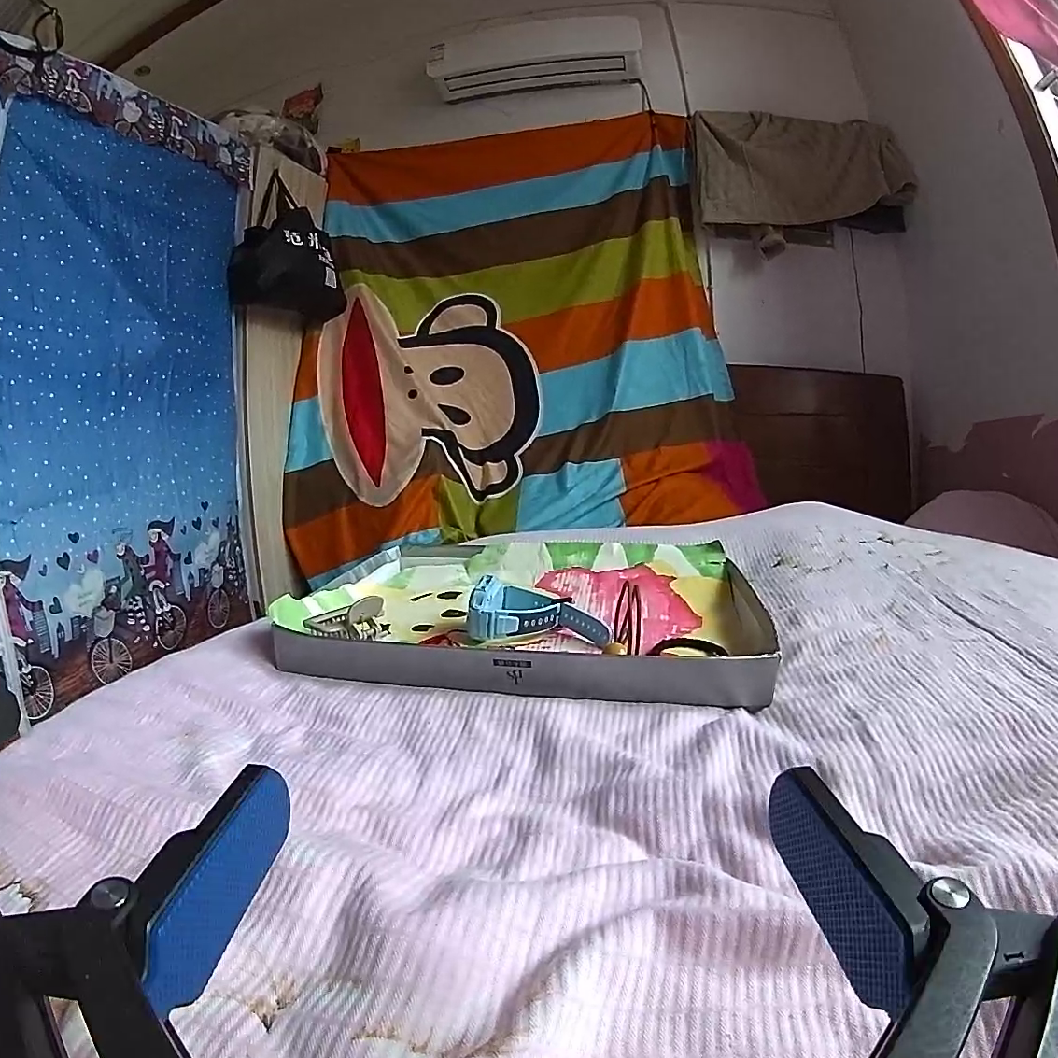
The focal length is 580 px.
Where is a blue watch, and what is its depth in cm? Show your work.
Position in the image: (504, 612)
Edges: (468, 608), (585, 613)
Apparent size = √((585 − 468)² + (613 − 608)²) = 117 px
Physical size ≈ 8.8 cm
Distance from the camera = focal length × physical size ÷ apparent size = 580 × 8.8 ÷ 117 = 43.6 cm
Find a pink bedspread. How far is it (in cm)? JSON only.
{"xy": [530, 937], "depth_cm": 16.8}
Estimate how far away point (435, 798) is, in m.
0.268
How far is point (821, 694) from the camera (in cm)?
30.7
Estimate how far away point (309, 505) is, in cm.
148.5
